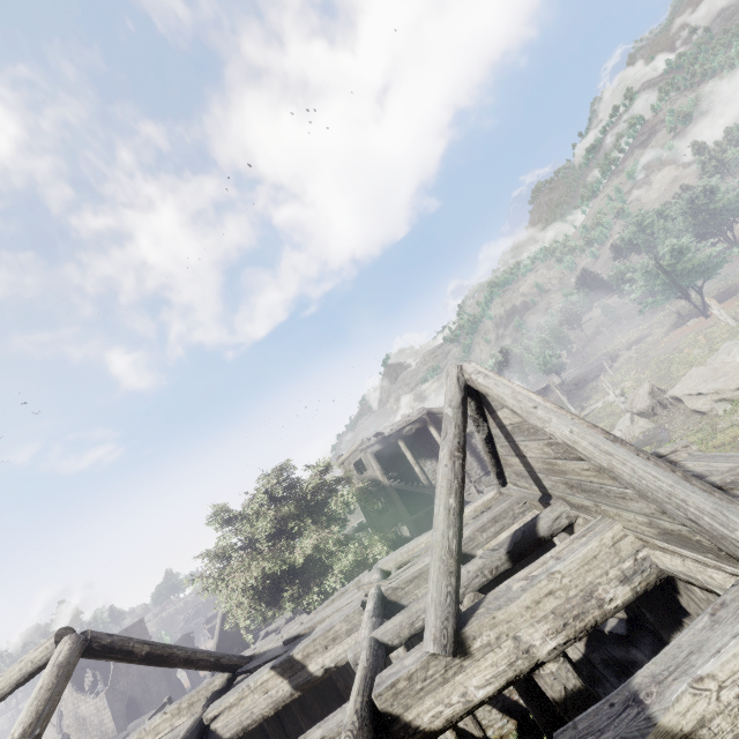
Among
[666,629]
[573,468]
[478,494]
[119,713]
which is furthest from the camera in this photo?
[119,713]

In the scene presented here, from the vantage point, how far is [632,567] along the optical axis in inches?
192

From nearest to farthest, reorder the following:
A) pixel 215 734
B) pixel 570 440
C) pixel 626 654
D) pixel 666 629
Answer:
pixel 570 440 → pixel 666 629 → pixel 626 654 → pixel 215 734

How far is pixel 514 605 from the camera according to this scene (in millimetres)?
4949

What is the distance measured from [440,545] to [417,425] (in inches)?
774

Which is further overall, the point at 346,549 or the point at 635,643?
the point at 346,549

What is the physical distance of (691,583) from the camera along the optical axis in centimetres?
436

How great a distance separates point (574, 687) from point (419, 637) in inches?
283

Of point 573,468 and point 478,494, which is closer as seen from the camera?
point 573,468

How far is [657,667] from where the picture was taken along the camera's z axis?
2877 mm

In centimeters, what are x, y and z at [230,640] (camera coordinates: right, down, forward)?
(-1046, 2035, 2777)

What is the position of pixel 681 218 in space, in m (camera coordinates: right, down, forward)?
(52.94, -25.54, 62.62)

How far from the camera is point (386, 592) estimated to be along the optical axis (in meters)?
8.73

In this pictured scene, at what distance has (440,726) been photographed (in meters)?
4.70

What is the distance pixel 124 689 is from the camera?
1448 inches

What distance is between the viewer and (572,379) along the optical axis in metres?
59.8

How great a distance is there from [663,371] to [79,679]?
217 ft

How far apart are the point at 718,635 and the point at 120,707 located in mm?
52413

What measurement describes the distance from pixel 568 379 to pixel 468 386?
6224 cm

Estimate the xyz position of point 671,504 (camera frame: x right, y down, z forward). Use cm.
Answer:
(284, 127, 348)

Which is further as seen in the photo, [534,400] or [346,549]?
[346,549]

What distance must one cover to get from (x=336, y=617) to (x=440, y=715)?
491 cm

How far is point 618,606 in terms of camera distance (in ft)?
15.7
